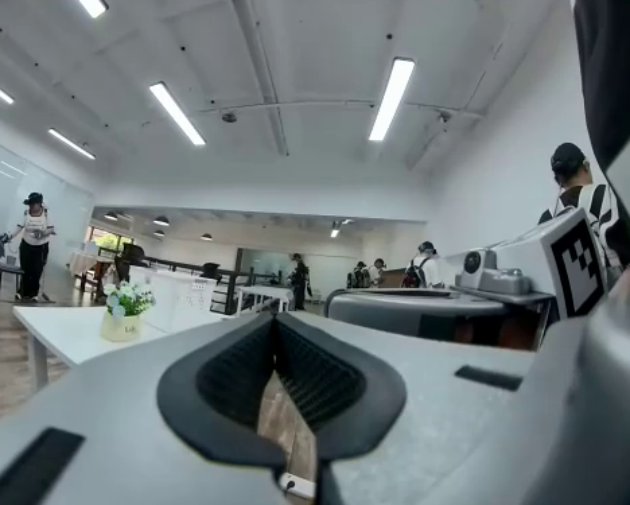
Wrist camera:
- what depth is pixel x=440, y=210 at
- About 3.5m
- Pixel x=96, y=302 is how far from pixel x=440, y=210?
- About 6.5m
- Tell me which of pixel x=364, y=173 and pixel x=422, y=55 sits nearer to the lens.
- Pixel x=422, y=55
- please estimate depth for pixel x=96, y=302
- About 2.4m
- Pixel x=236, y=193 and pixel x=277, y=128: which is further from the camera?
- Pixel x=236, y=193
- Tell me how far into the scene pixel x=108, y=329 sits, measured from the camera.
- About 0.4m
